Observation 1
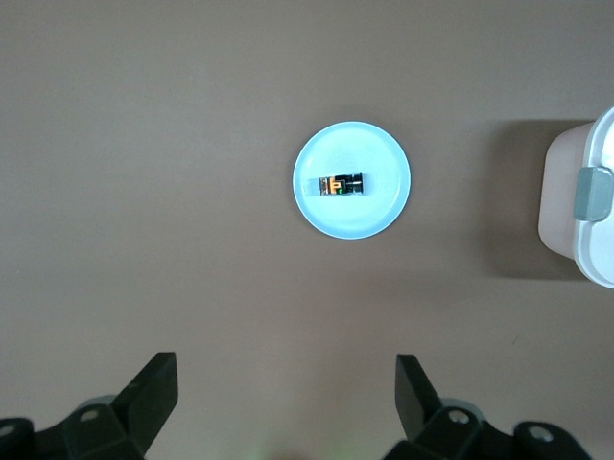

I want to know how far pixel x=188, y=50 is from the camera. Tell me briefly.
That's 23.3 inches.

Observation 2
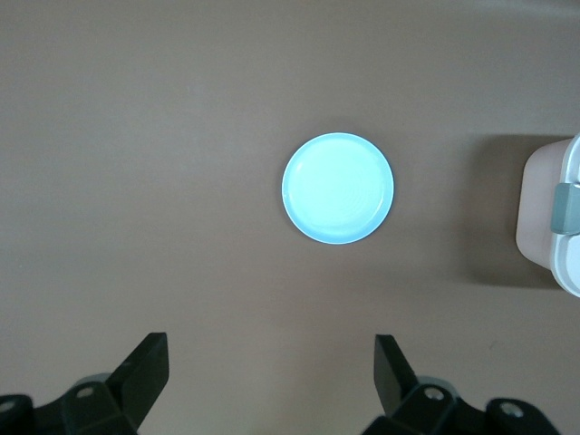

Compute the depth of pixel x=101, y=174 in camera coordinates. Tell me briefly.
It's about 24.8 inches away.

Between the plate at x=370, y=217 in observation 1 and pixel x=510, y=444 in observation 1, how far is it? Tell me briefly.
About 20.5 inches.

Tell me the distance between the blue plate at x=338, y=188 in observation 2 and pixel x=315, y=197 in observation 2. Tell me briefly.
1.6 inches

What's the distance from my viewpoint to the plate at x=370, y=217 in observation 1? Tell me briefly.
It's roughly 24.1 inches from the lens.

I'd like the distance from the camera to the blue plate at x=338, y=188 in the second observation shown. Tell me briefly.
The depth is 23.6 inches.

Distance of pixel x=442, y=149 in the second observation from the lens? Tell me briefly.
It's roughly 23.3 inches from the lens.

